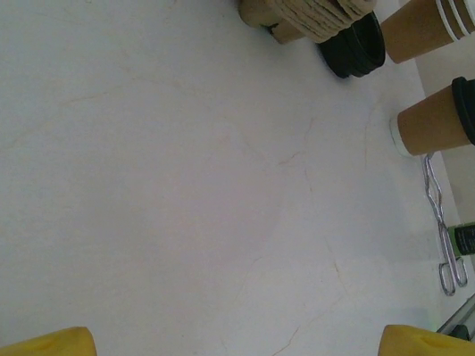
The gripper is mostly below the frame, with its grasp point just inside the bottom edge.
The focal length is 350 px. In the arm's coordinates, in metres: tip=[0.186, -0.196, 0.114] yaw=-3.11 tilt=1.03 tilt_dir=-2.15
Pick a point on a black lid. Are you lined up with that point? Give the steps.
Black lid: pixel (471, 103)
Where the gripper would land if lowered vertically: (88, 340)
Gap right in the picture ≈ 0.371 m
Gap up in the picture ≈ 0.252 m
Picture right, in the arm's axes = (cos(yaw), sin(yaw)) = (cos(-3.11), sin(-3.11)) = (-1.000, -0.032)
Picture up, in the arm's axes = (-sin(yaw), cos(yaw)) = (0.032, -1.000)
Move = gap right × picture right + gap up × picture up = 0.371 × (-1.000, -0.032) + 0.252 × (0.032, -1.000) = (-0.363, -0.264) m
Target = tip + move = (0.186, -0.196) + (-0.363, -0.264) = (-0.177, -0.460) m
Length of the move = √((-0.363)² + (-0.264)²) = 0.449 m
Lined up (within 0.02 m)? 0.449 ≥ 0.02, so no
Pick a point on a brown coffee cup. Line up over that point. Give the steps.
Brown coffee cup: pixel (454, 118)
Where the gripper would land if lowered vertically: (88, 340)
Gap right in the picture ≈ 0.372 m
Gap up in the picture ≈ 0.243 m
Picture right, in the arm's axes = (cos(yaw), sin(yaw)) = (cos(-3.11), sin(-3.11)) = (-1.000, -0.032)
Picture up, in the arm's axes = (-sin(yaw), cos(yaw)) = (0.032, -1.000)
Move = gap right × picture right + gap up × picture up = 0.372 × (-1.000, -0.032) + 0.243 × (0.032, -1.000) = (-0.364, -0.255) m
Target = tip + move = (0.186, -0.196) + (-0.364, -0.255) = (-0.178, -0.451) m
Length of the move = √((-0.364)² + (-0.255)²) = 0.444 m
Lined up before moving (within 0.02 m)? 0.444 ≥ 0.02, so no
